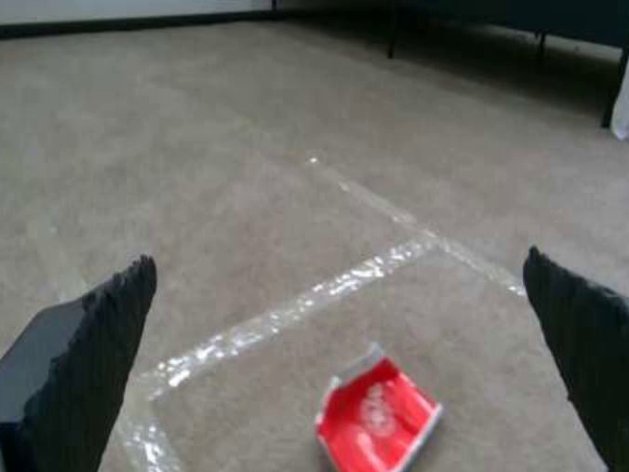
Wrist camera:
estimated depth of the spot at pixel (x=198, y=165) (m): 1.073
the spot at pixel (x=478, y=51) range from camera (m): 2.350
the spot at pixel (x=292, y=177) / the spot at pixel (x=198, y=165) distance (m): 0.226
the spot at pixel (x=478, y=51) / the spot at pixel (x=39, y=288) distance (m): 2.221
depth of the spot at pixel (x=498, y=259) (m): 0.819
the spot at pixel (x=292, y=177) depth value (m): 1.046
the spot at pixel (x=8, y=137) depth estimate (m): 1.139
